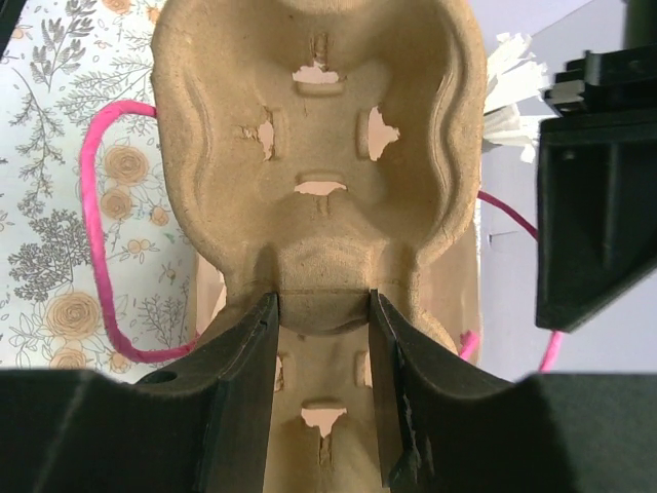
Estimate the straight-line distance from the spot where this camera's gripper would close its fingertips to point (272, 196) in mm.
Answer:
52

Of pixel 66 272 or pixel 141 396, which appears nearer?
pixel 141 396

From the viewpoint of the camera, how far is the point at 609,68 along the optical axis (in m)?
0.128

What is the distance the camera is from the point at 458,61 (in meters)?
0.127

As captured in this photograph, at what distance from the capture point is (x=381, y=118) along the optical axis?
0.166 m

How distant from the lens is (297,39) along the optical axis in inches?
5.49

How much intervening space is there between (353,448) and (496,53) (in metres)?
0.494

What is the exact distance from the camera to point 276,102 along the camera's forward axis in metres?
0.164

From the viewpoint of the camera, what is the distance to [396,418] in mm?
85

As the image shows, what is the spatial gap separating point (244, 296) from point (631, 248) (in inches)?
5.59

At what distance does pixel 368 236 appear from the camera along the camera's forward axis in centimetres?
14.8

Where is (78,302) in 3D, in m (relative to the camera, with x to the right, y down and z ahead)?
(-0.216, 0.044, 0.345)

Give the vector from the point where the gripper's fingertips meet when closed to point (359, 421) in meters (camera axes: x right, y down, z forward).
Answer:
(0.014, 0.051, 0.016)

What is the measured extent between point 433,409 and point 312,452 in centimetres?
12.4

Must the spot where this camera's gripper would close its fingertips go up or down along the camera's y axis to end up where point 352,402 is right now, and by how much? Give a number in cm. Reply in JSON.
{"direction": "down", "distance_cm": 4.3}

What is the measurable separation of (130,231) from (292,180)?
0.270 metres

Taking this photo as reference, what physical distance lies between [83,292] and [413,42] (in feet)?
1.113

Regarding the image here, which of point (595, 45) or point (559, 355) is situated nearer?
point (559, 355)

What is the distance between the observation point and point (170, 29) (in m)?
0.121

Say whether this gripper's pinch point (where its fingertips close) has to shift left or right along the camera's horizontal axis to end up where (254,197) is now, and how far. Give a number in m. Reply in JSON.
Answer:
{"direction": "left", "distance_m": 0.029}

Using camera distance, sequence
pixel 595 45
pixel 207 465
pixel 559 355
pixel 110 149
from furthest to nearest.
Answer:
pixel 595 45, pixel 559 355, pixel 110 149, pixel 207 465

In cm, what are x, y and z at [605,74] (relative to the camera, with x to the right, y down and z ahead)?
(8.9, -5.7, 12.8)

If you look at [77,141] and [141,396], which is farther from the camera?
[77,141]

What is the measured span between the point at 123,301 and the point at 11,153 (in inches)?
6.02

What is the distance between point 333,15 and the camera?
129 mm

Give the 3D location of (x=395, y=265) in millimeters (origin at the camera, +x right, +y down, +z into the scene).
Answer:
(24, 5, 147)

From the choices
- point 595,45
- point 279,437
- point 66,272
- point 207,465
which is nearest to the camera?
point 207,465
